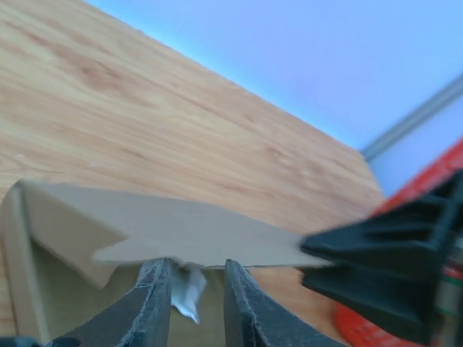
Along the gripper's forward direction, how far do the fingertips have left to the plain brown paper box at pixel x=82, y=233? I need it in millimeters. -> 54 mm
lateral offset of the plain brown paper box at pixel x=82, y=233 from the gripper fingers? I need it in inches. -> left by 2.6 in
